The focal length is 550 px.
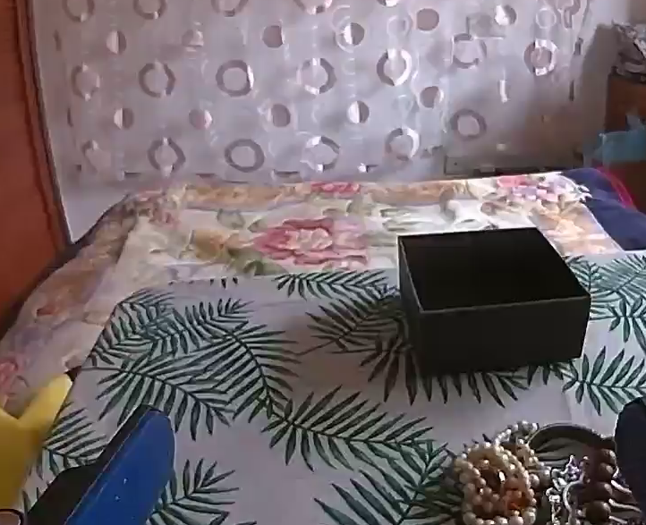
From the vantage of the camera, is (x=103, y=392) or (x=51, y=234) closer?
(x=103, y=392)

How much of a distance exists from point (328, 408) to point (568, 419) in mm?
163

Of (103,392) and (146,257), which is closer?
(103,392)

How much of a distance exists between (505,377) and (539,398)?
0.03 metres

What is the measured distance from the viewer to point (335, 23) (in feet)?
6.62

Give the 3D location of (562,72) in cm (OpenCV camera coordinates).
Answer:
(100.1, -81.2, 208.1)

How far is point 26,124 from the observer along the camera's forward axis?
1.17m

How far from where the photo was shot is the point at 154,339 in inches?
18.12

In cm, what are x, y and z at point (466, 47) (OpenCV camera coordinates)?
(56.6, -87.4, 205.7)

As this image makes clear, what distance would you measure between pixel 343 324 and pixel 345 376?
68 mm

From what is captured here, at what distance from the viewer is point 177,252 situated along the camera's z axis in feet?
4.06

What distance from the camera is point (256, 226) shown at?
1.39 metres

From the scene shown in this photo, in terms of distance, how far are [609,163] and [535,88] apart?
0.52 m

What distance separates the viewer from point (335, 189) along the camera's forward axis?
1.57m

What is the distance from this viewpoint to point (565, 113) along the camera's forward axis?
2.16 metres

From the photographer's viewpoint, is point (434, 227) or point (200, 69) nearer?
point (434, 227)

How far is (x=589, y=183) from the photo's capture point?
1476mm

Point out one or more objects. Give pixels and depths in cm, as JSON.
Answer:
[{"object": "box", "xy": [490, 310], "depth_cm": 35.7}, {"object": "quilt", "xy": [299, 230], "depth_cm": 134.6}]
